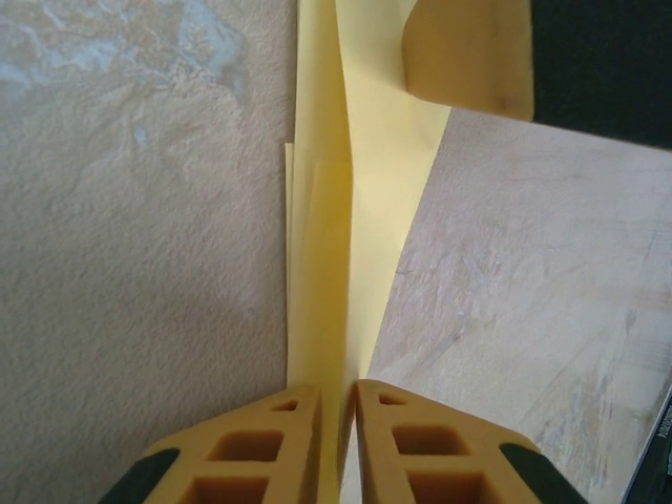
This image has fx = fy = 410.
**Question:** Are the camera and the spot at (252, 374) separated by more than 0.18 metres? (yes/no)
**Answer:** no

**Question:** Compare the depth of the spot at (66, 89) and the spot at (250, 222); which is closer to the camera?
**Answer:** the spot at (66, 89)

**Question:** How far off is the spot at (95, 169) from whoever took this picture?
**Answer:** around 0.065 metres

